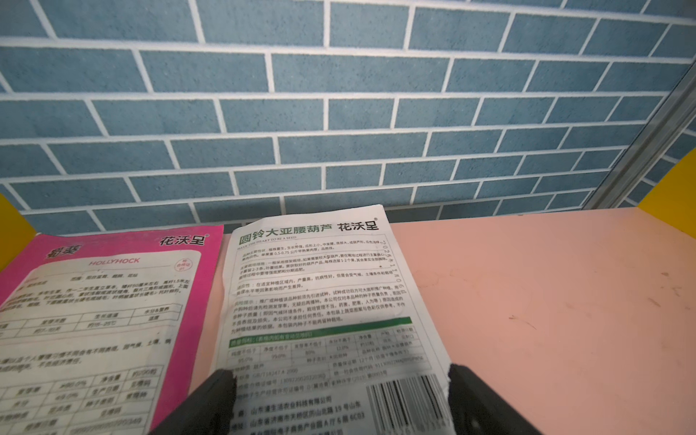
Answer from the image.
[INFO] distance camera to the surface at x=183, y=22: 23cm
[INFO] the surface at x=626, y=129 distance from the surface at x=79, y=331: 71cm
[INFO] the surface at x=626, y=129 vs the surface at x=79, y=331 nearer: The surface at x=79, y=331
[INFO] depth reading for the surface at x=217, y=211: 36cm
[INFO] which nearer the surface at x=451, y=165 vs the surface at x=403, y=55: The surface at x=403, y=55
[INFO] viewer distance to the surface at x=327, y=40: 26cm
